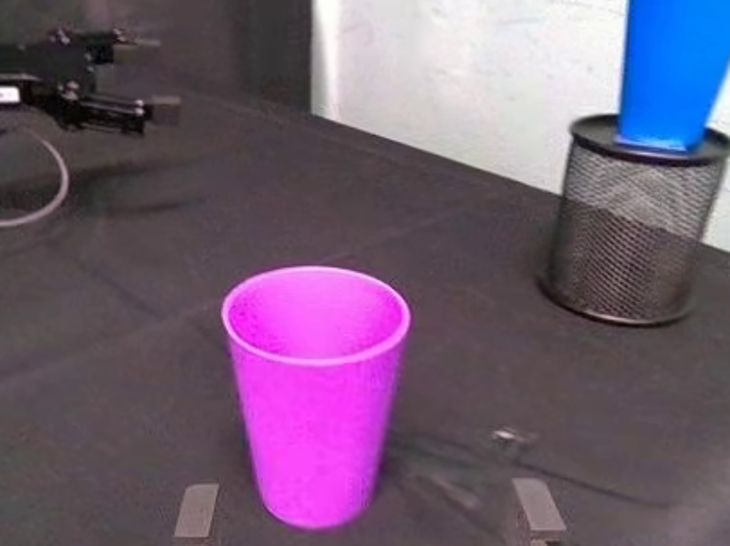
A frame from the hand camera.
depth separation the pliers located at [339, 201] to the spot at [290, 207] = not in this picture
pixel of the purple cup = [317, 383]
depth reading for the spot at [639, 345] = 0.386 meters
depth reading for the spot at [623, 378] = 0.358 meters
